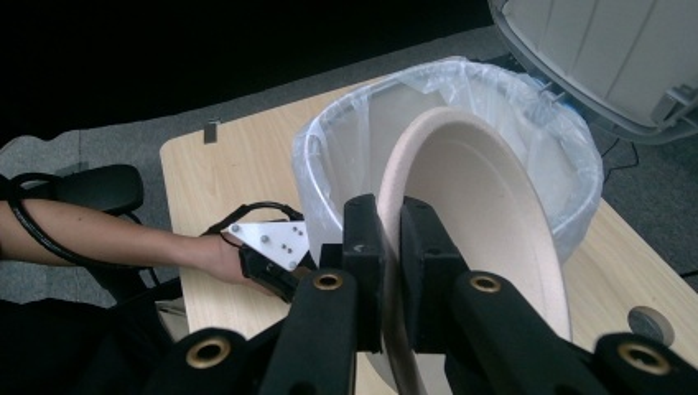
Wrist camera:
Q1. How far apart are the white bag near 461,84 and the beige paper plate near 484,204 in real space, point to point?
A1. 17.7 centimetres

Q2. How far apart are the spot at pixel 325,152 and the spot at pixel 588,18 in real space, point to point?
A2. 20.3 centimetres

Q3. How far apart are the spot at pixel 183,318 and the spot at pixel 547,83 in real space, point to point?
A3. 54.7 centimetres

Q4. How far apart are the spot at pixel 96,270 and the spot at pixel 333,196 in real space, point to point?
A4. 55.4 centimetres

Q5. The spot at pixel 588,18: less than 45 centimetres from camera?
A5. yes

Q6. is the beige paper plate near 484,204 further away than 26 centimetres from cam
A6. no

